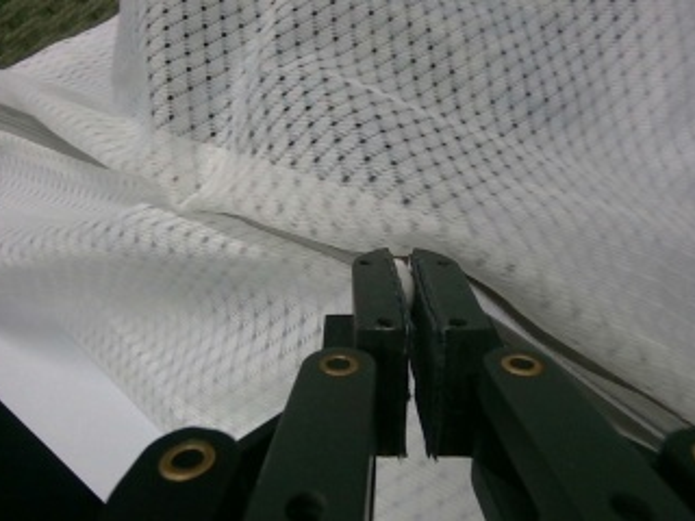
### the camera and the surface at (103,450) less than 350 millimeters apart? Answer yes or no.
yes

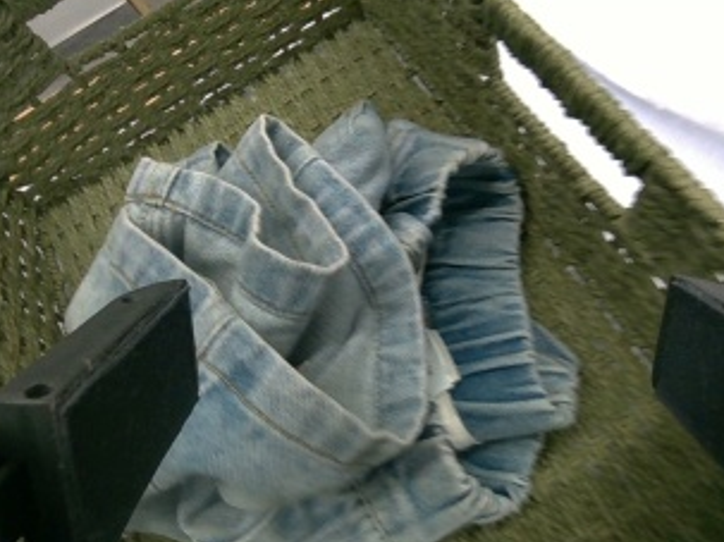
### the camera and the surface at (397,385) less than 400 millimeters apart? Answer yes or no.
yes

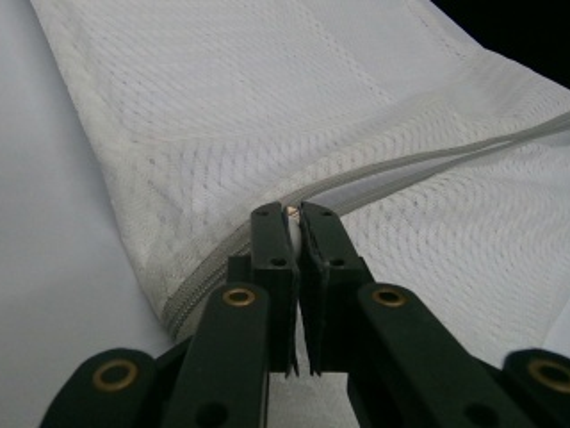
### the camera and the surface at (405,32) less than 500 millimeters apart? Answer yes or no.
yes

